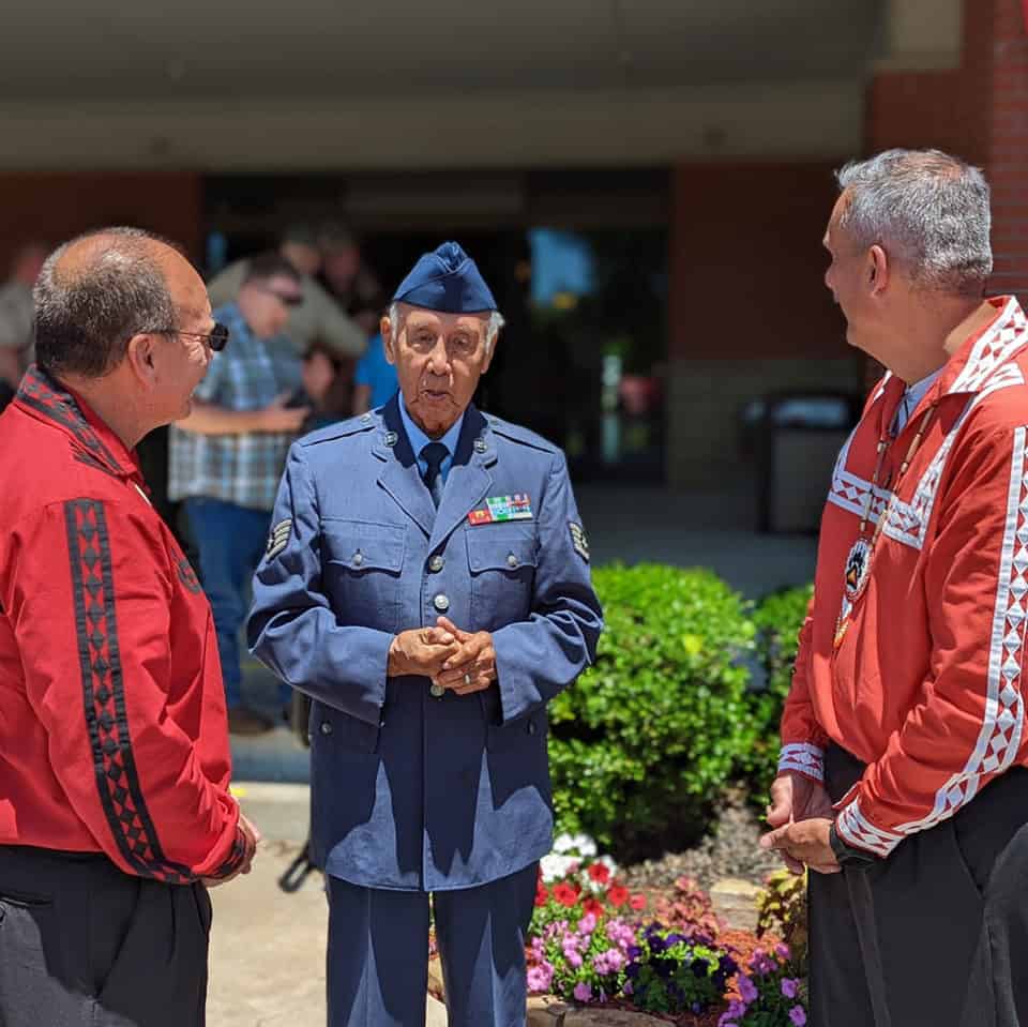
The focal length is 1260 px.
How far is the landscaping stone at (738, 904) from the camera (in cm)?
379.9
